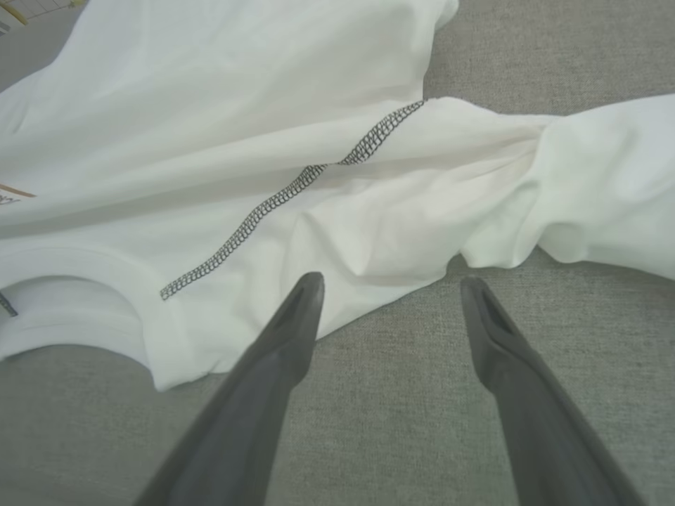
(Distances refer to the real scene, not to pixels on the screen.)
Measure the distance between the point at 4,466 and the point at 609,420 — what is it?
1.083 ft

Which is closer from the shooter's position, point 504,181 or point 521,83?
point 504,181

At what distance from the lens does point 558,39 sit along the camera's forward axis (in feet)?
0.614

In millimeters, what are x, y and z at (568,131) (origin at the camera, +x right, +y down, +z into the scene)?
(88, -47, 123)

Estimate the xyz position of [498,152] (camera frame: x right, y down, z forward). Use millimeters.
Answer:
(69, -43, 141)

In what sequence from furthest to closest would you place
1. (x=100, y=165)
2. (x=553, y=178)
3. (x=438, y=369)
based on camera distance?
1. (x=100, y=165)
2. (x=438, y=369)
3. (x=553, y=178)

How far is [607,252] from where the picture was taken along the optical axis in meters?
0.124

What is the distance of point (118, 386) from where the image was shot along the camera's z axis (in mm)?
202

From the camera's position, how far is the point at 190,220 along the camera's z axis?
0.209 m

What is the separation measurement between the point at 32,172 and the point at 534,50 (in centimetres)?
31.5

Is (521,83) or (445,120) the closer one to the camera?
(445,120)

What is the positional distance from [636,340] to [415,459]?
10.4cm

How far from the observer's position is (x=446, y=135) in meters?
0.143

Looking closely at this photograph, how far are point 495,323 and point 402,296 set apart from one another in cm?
8.0

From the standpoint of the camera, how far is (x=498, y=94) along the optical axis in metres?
0.184

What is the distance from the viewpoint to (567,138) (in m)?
0.123

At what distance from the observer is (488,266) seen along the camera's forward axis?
140 mm

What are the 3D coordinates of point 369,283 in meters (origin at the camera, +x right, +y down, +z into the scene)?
(0.015, 0.014, 0.159)

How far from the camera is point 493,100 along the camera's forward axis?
0.183 m

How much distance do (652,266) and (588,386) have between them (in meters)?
0.053

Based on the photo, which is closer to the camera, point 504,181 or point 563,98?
point 504,181

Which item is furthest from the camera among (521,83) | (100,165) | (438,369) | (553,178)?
(100,165)

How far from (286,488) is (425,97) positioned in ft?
0.709
